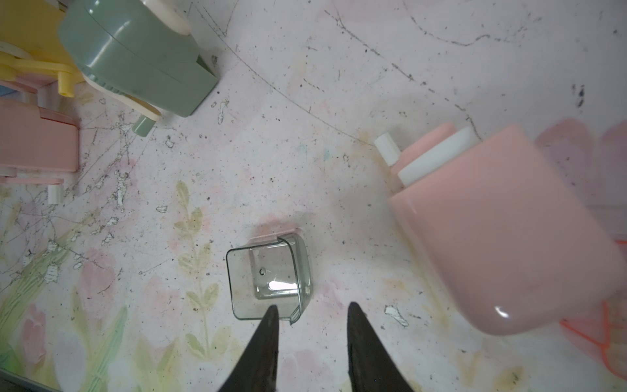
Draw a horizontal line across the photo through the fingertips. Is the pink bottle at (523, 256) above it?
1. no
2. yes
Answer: 2.
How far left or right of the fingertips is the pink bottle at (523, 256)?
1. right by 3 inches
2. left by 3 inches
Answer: 1.
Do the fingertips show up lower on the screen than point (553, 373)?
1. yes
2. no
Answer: 2.
